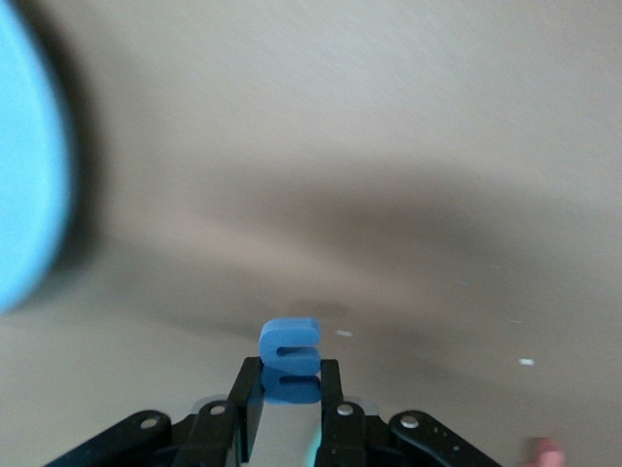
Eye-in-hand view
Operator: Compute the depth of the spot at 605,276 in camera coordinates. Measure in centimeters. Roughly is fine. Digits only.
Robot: 17
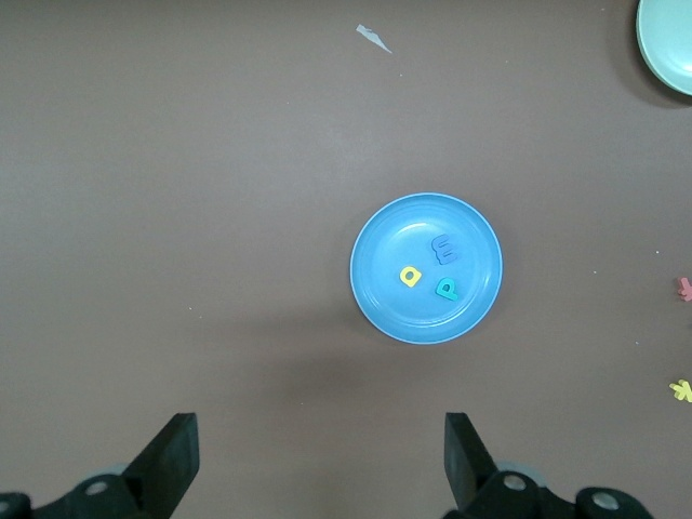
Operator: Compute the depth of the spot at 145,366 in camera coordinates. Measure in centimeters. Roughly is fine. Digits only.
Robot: 58
